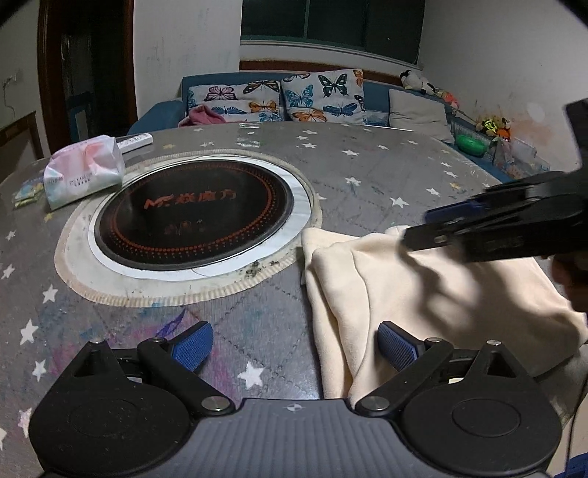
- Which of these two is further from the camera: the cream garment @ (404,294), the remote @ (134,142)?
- The farther one is the remote.
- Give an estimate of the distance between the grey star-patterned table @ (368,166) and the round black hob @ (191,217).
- I'd say 10.8 in.
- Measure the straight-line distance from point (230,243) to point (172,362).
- Approximately 6.6 in.
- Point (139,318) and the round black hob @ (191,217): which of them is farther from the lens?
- The farther one is the round black hob @ (191,217).
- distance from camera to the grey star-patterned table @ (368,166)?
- Estimated at 15.5 in.
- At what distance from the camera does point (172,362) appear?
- The camera is 3.2 in from point (172,362).
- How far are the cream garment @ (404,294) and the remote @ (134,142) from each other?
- Estimated: 19.7 in.
